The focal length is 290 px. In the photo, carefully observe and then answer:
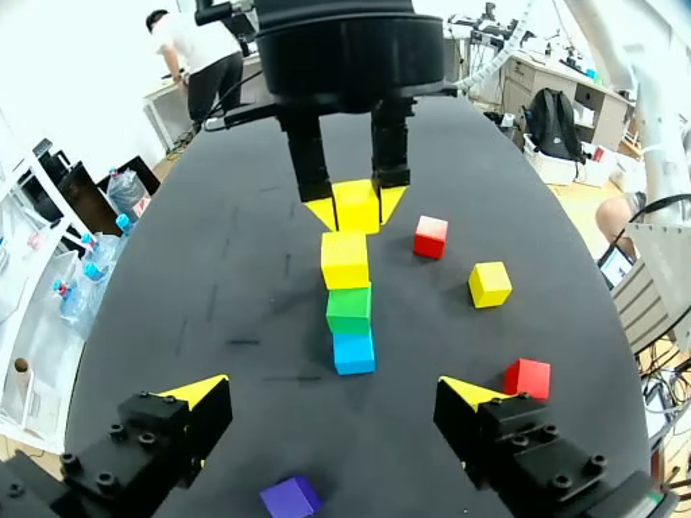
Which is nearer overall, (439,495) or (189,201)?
(439,495)

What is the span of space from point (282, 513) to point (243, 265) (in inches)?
10.04

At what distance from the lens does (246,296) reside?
281mm

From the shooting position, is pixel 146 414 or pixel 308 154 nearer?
pixel 146 414

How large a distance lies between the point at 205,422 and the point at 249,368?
6.44 inches

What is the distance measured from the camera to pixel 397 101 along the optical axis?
0.461 ft

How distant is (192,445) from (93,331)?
0.368m

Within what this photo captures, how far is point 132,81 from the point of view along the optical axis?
5.837 ft

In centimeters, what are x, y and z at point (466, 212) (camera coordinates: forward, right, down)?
(32.7, 14.9, -5.9)

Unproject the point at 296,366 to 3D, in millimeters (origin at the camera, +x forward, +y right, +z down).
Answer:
(230, -42, 92)

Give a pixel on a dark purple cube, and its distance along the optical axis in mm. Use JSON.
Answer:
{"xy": [290, 498], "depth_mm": 137}

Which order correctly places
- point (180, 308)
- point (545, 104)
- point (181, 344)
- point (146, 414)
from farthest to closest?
point (545, 104)
point (180, 308)
point (181, 344)
point (146, 414)

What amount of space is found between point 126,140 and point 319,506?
2954 mm

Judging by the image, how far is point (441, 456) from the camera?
0.169 metres

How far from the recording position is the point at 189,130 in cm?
271.8

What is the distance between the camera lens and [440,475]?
15.9 centimetres

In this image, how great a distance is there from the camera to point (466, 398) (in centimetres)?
7.8

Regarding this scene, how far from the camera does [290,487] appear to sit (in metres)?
0.142
